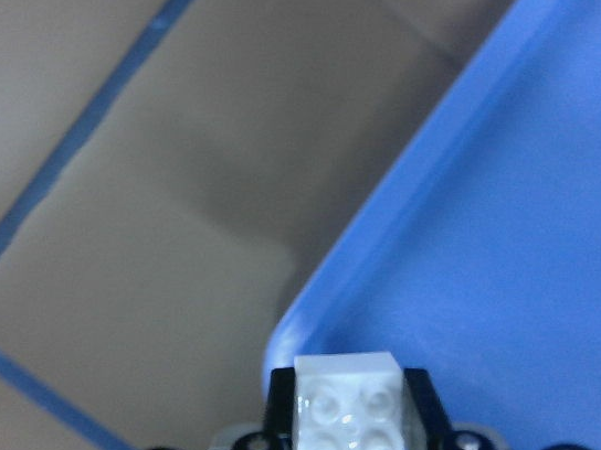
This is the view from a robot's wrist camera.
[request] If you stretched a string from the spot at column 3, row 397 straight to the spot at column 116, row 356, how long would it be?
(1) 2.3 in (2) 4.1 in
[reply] 1
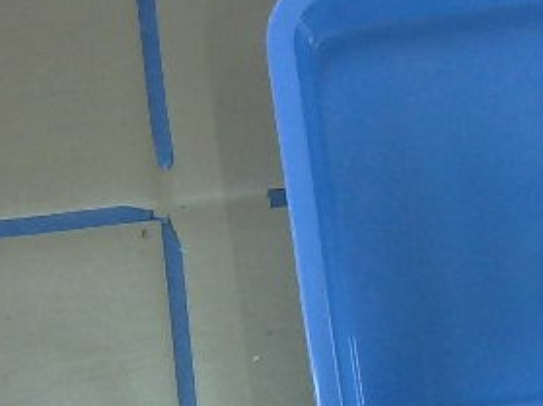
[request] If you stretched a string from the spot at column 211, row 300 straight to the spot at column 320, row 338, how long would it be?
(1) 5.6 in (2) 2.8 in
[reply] 2
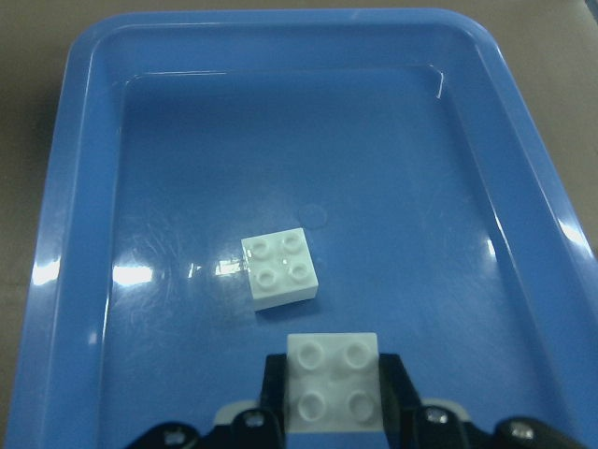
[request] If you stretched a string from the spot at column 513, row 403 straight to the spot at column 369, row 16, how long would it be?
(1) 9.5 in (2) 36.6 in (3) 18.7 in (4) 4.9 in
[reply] 1
